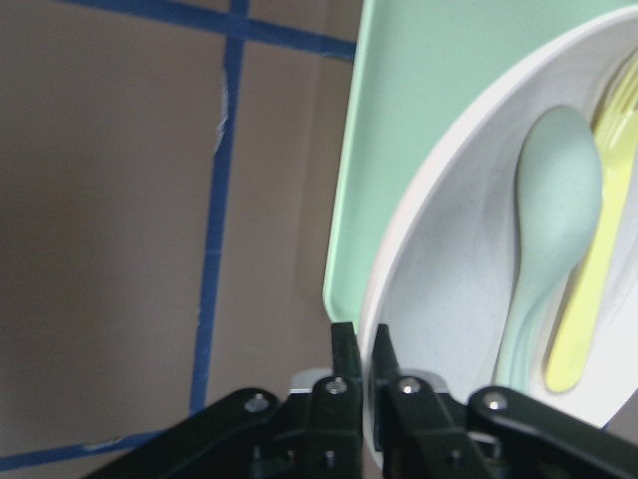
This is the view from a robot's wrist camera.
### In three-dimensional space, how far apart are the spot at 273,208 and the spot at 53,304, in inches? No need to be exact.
5 in

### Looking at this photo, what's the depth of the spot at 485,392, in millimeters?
109 mm

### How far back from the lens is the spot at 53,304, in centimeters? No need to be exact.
23 cm

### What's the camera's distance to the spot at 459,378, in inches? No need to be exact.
8 in

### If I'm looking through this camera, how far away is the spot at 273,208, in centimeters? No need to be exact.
25 cm

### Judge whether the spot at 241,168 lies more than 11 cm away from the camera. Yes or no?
Yes

